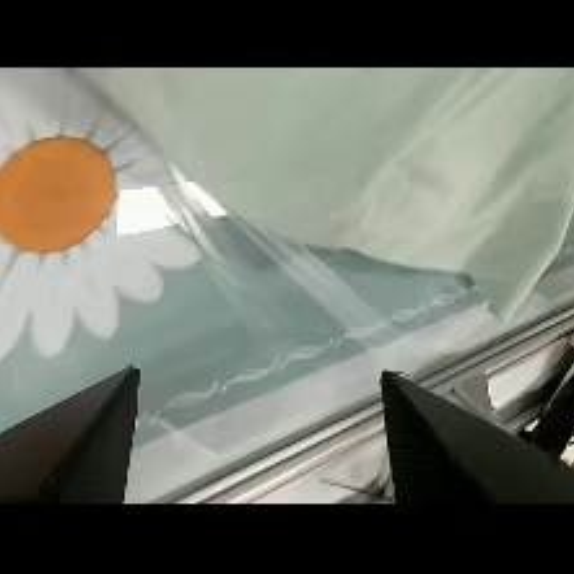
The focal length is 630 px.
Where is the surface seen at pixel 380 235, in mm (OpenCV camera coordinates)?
(45, -25, 299)

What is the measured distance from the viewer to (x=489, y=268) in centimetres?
39.0

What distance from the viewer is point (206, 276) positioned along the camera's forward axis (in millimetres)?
243

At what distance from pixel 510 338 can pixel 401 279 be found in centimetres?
18.7

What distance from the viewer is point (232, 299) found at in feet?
0.85

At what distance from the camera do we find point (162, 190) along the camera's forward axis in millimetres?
207

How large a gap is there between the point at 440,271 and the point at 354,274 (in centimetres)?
7.4

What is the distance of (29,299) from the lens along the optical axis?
0.651 ft

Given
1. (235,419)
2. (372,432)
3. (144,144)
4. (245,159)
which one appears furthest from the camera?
(372,432)

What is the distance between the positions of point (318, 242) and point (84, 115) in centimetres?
12.5

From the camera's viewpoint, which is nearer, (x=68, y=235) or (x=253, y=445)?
(x=68, y=235)

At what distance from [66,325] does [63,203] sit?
0.05m

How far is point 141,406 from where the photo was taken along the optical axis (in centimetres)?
26.3

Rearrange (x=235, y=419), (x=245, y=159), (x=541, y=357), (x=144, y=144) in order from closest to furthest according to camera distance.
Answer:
(x=144, y=144) < (x=245, y=159) < (x=235, y=419) < (x=541, y=357)

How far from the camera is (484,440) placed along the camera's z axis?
0.09 meters

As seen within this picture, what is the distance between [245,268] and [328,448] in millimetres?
166

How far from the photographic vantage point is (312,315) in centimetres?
30.4

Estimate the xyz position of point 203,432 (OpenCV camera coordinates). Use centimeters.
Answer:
(-4.1, 7.1, 30.3)

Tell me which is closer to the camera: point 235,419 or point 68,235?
point 68,235

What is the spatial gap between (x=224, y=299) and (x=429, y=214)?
0.12 m

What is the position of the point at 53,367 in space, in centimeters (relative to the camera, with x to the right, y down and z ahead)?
(-8.3, 2.9, 22.0)

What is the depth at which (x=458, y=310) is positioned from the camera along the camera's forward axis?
1.315 feet

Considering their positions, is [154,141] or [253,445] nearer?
[154,141]
